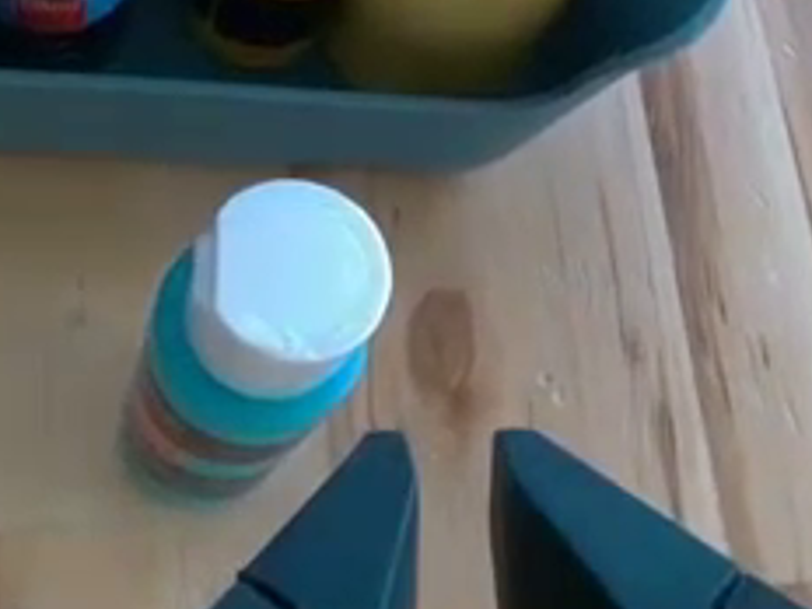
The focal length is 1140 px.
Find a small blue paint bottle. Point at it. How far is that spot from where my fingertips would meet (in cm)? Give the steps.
Where the fingertips would meet: at (470, 471), depth ≈ 10.9 cm
Small blue paint bottle: at (274, 295), depth ≈ 15.3 cm
Forward = object depth - fingertip depth = 15.3 - 10.9 = 4.4 cm
Right of the fingertips ≈ -2.2 cm
Down from the fingertips ≈ -1.6 cm
Straight-line distance = √(forward² + right² + down²) = √(4.4² + (-2.2)² + (-1.6)²) = 5.2 cm
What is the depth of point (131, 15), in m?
0.264
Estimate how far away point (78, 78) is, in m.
0.209
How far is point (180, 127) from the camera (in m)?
0.236
